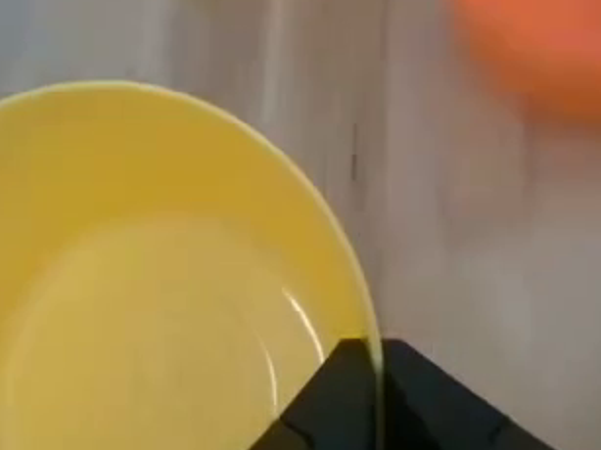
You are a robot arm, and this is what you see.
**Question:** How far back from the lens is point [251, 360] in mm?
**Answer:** Around 133 mm.

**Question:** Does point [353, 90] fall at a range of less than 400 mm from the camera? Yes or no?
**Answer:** Yes.

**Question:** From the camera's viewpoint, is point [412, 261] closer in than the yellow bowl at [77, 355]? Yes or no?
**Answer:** No.

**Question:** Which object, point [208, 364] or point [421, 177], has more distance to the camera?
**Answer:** Point [421, 177], I'd say.

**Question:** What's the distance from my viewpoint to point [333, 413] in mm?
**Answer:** Close to 75 mm.

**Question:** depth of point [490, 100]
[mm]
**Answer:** Depth: 215 mm.

